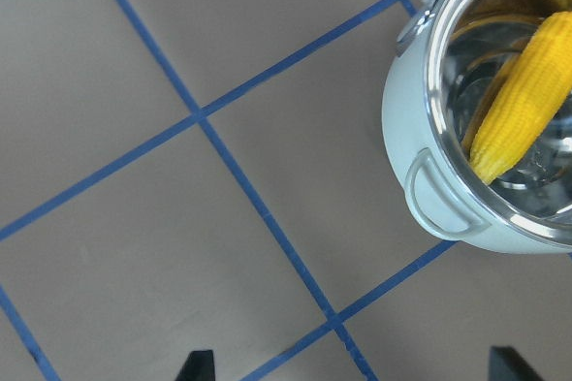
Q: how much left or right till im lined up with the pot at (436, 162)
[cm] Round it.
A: That's 7 centimetres to the right.
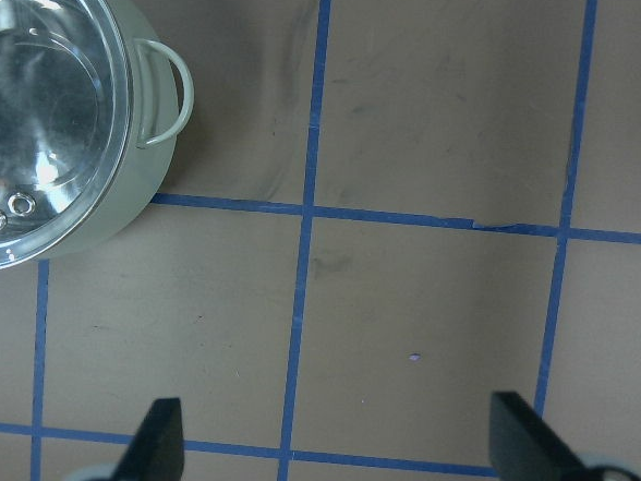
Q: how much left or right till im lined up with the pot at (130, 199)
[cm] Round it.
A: That's 14 centimetres to the left.
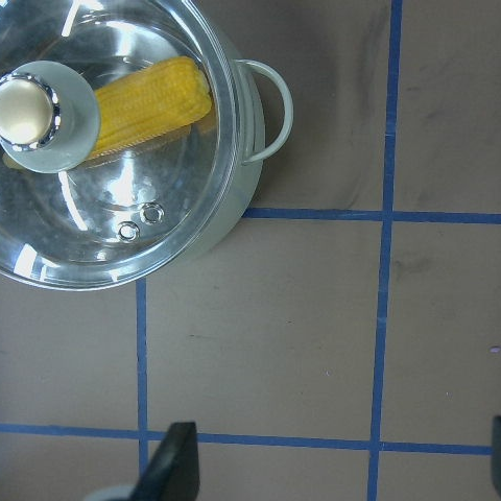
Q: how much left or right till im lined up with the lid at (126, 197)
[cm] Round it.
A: That's 17 centimetres to the left.
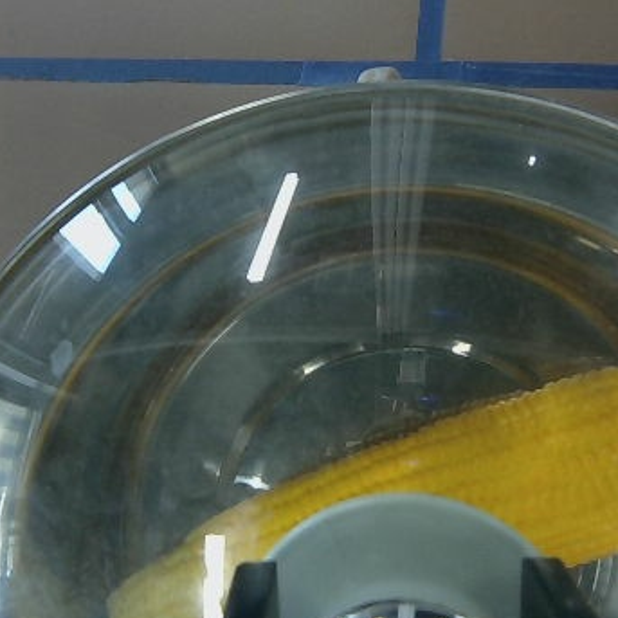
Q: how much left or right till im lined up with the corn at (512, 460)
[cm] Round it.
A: That's 4 centimetres to the right.
